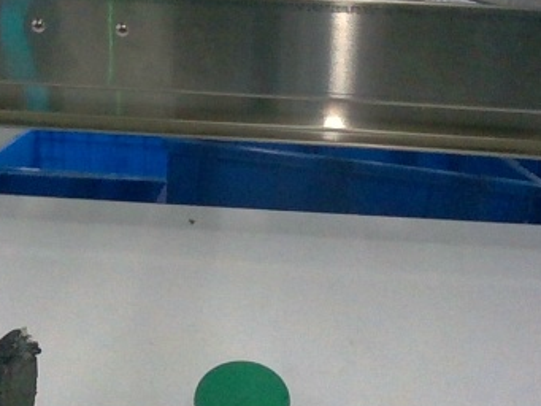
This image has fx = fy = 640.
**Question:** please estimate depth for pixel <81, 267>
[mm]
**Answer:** ~435mm

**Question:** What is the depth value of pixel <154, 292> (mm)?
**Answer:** ~415mm

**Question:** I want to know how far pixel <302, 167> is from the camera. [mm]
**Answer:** ~768mm

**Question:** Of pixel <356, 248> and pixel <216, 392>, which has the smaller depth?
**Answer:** pixel <216, 392>

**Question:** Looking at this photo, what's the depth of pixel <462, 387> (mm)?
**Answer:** ~362mm

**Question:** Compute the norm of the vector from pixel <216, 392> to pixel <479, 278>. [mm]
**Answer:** ~268mm

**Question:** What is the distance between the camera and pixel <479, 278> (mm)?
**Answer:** ~454mm

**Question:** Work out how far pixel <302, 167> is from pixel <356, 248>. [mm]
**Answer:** ~304mm

